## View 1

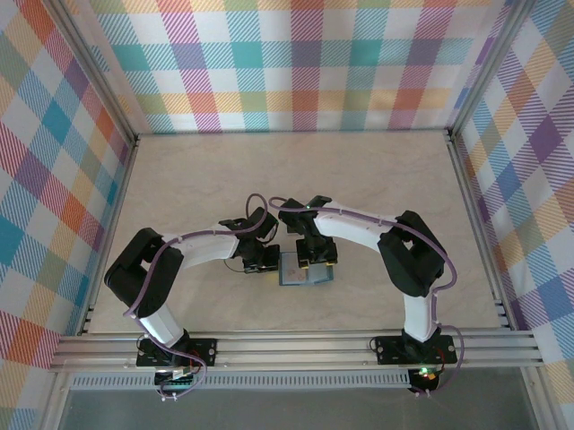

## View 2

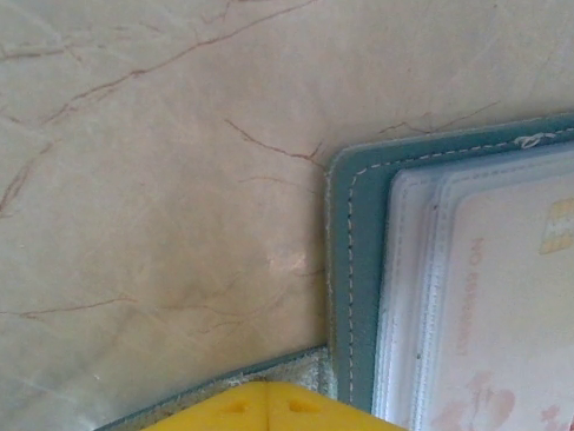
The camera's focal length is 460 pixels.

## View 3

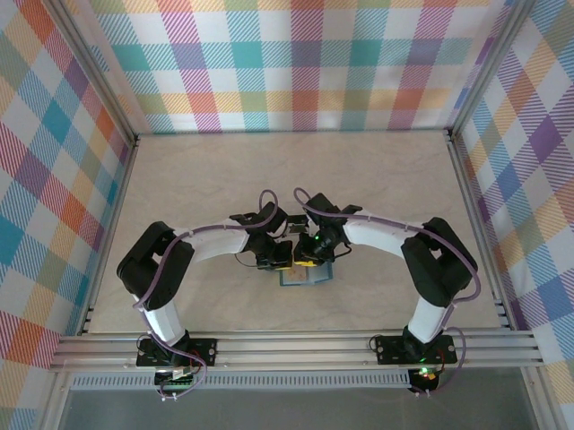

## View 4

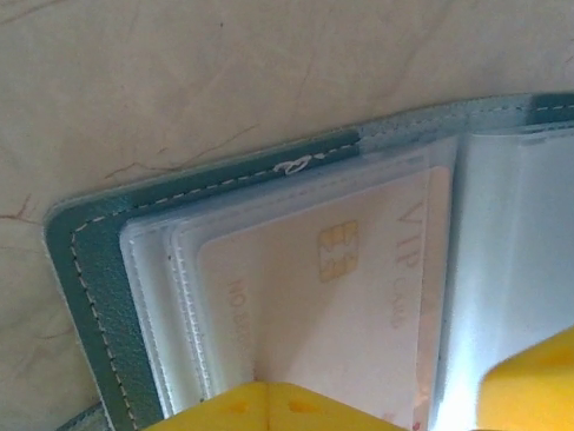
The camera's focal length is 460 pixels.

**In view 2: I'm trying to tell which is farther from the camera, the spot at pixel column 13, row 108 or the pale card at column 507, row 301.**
The pale card at column 507, row 301.

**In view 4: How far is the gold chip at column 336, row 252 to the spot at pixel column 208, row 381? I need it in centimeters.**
3.4 cm.

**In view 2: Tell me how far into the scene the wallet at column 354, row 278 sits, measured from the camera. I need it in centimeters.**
8.5 cm.

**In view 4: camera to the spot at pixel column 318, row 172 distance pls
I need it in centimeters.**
8.4 cm.

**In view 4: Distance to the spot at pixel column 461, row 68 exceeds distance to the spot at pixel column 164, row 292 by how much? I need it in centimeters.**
2.6 cm.

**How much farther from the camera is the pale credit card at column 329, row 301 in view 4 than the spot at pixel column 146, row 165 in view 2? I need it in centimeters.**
2.1 cm.

